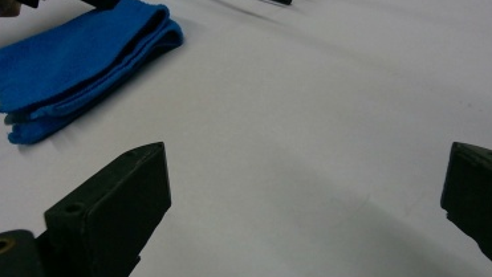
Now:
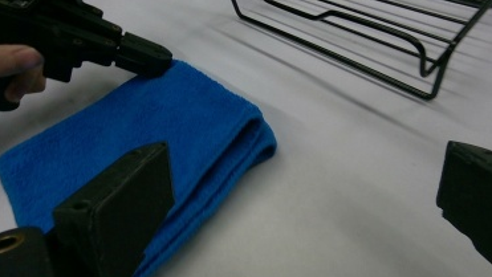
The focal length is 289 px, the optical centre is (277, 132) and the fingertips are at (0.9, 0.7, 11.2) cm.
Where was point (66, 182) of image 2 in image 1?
[32, 68]
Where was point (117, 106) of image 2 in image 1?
[76, 27]
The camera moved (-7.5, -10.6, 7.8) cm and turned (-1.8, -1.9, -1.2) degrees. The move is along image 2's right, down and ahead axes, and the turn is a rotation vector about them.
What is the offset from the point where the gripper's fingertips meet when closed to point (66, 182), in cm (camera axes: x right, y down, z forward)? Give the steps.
Match in image 1: (32, 68)
Lens distortion: small
Corrected for the turn = (32, 68) rotated by (1.8, 1.9, 1.2) degrees = (48, 55)
Shift in y = 55 - 182 = -127 px
Pixels from centre = 55 - 132 = -77 px
Depth = (focal length * move down - pixels from centre * move ahead) / shift = (289 * (-10.6) - (-77) * 7.8) / (-127) = (-3063.4 - (-600.6)) / (-127) = -2462.8 / (-127) = 19.4 cm
Right of the camera = (x - centre x) * depth / focal length = (66 - 277) * 19.4 / 289 = -14.2 cm
Down from the camera = (y - centre y) * depth / focal length = (182 - 132) * 19.4 / 289 = 3.4 cm
From the fingertips = (right, down, depth) - fingertips = (-14.2, 3.4, 19.4) - (0.9, 0.7, 11.2) = (-15.1, 2.7, 8.2) cm
If I closed now, would that point be between the fingertips? no
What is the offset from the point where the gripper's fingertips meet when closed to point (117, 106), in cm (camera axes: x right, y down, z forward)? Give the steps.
Match in image 1: (76, 27)
Lens distortion: small
Corrected for the turn = (76, 27) rotated by (1.8, 1.9, 1.2) degrees = (90, 15)
Shift in y = 15 - 106 = -91 px
Pixels from centre = 15 - 132 = -117 px
Depth = (focal length * move down - pixels from centre * move ahead) / shift = (289 * (-10.6) - (-117) * 7.8) / (-91) = (-3063.4 - (-912.6)) / (-91) = -2150.8 / (-91) = 23.6 cm
Right of the camera = (x - centre x) * depth / focal length = (117 - 277) * 23.6 / 289 = -13.1 cm
Down from the camera = (y - centre y) * depth / focal length = (106 - 132) * 23.6 / 289 = -2.1 cm
From the fingertips = (right, down, depth) - fingertips = (-13.1, -2.1, 23.6) - (0.9, 0.7, 11.2) = (-14.0, -2.8, 12.4) cm
If I closed now, would that point be between the fingertips? no
